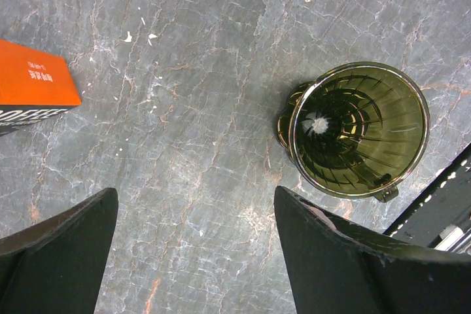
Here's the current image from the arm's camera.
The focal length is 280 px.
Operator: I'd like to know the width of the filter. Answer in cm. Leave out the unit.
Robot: 12.3
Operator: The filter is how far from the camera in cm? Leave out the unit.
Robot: 27.2
